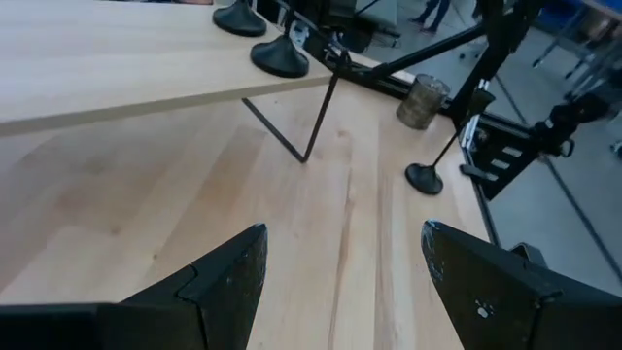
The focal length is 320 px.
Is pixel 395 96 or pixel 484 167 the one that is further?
pixel 484 167

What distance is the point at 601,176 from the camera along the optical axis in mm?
2760

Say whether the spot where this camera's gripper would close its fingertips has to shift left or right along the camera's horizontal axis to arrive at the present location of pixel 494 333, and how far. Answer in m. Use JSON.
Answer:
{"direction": "right", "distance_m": 0.031}

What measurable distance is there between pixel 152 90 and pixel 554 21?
6260 millimetres

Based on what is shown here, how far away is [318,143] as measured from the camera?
0.522m

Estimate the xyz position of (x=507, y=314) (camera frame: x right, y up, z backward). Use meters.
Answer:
(0.042, -0.029, -0.067)

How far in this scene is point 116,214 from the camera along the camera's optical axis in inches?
13.01

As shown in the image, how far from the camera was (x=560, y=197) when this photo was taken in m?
2.329

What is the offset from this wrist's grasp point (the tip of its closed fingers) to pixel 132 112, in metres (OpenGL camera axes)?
(-0.152, 0.071, -0.135)

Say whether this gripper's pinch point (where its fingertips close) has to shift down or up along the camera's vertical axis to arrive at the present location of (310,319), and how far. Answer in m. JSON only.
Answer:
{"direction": "down", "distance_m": 0.121}

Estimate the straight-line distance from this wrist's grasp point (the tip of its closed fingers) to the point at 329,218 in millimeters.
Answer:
306

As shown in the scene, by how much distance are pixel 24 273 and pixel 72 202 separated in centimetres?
8.0

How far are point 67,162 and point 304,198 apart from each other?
0.927ft

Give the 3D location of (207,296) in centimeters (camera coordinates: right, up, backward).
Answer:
(-2.1, -2.4, -6.2)

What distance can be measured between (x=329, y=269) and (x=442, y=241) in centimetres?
28.0

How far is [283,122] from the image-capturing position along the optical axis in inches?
21.03

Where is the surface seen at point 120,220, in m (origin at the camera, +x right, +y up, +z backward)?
(-0.203, -0.044, -0.328)

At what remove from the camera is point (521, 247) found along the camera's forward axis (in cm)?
41.0

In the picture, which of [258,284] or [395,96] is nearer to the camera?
[258,284]

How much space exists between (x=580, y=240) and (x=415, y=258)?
2.284 metres

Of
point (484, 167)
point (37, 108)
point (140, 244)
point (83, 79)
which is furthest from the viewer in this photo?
point (484, 167)

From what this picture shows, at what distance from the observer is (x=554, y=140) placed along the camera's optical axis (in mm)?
735

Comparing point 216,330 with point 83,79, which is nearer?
point 216,330

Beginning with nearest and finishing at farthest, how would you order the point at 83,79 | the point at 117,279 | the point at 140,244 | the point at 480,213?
1. the point at 83,79
2. the point at 117,279
3. the point at 140,244
4. the point at 480,213

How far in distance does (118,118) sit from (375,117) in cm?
49.3

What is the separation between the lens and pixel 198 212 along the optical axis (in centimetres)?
36.2

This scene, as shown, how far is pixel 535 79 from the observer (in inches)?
167.99
